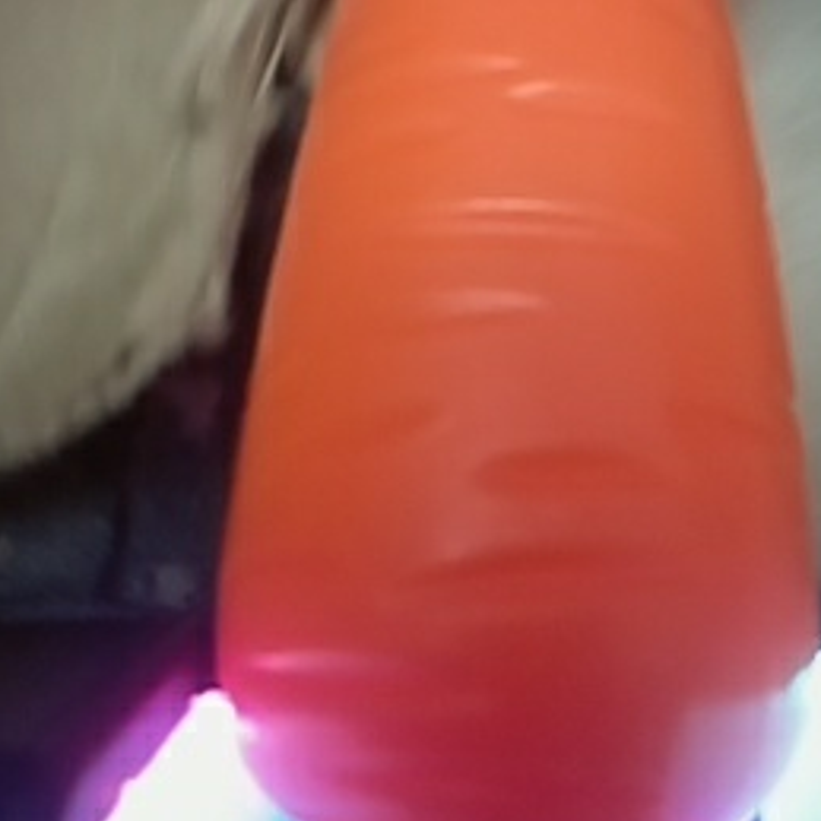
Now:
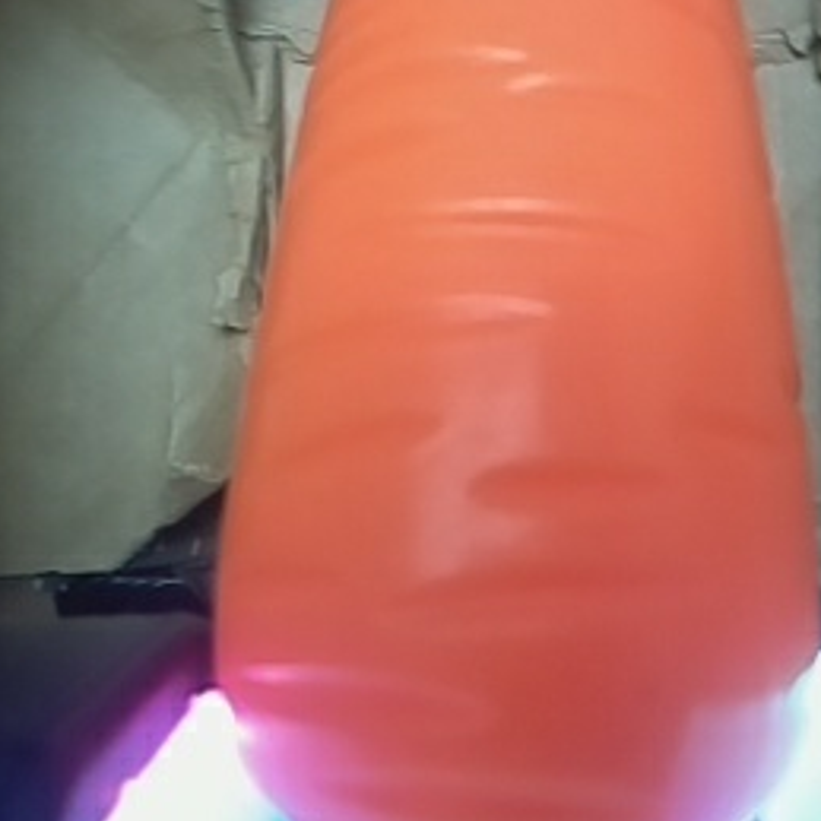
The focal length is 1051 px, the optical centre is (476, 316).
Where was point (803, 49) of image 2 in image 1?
out of view
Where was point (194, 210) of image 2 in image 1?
out of view
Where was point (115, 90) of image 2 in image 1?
out of view
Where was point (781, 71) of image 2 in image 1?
out of view
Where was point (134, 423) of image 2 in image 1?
out of view
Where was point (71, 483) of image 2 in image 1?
out of view
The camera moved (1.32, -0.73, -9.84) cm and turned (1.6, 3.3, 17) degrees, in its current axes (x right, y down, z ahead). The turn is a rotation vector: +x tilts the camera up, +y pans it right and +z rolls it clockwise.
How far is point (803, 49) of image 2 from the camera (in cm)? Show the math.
In image 1: out of view, so can't triangulate
Estimated depth ≈ 19.0 cm
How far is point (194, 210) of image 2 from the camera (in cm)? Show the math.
In image 1: out of view, so can't triangulate
Estimated depth ≈ 18.5 cm
